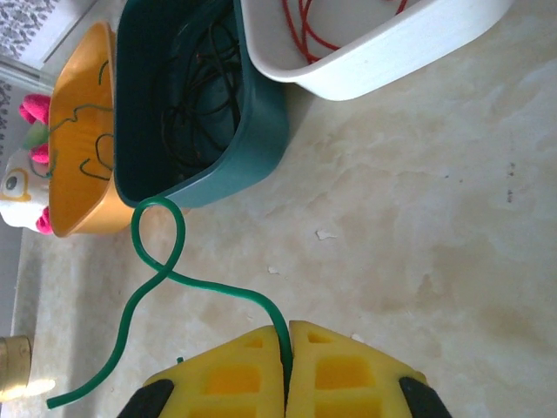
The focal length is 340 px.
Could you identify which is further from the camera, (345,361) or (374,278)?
(374,278)

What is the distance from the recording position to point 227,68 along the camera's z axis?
326 millimetres

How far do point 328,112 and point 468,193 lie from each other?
115 millimetres

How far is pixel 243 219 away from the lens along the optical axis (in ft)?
0.966

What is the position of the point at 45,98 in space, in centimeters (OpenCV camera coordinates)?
(-32.7, -16.0, 47.5)

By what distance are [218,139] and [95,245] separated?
257mm

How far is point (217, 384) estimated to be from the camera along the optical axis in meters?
0.069

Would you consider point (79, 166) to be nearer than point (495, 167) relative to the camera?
No

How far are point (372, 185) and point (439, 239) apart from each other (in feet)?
0.178

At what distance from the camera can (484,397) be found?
0.561ft

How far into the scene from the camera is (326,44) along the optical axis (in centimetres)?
25.5

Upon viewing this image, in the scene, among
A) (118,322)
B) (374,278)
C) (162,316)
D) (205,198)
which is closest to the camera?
(374,278)

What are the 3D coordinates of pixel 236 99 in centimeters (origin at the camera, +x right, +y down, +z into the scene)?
(-3.9, -10.3, 31.2)

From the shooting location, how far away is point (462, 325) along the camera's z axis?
0.182 meters

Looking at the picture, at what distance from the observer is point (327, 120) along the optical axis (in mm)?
256

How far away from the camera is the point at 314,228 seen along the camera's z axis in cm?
24.9

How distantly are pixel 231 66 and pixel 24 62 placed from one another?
0.696 m
